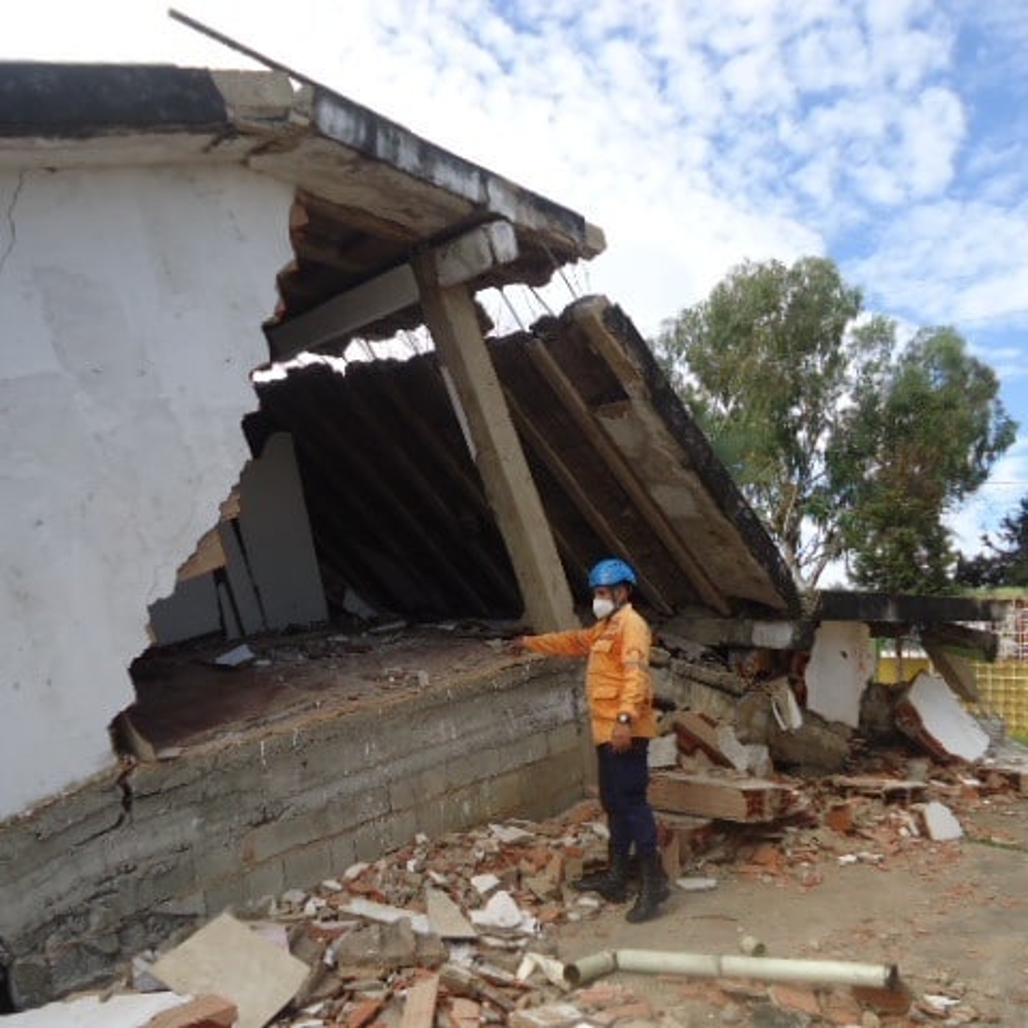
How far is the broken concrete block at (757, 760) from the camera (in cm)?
717.6
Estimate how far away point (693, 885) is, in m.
5.350
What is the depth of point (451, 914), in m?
4.402
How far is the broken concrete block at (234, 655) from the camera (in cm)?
649.2
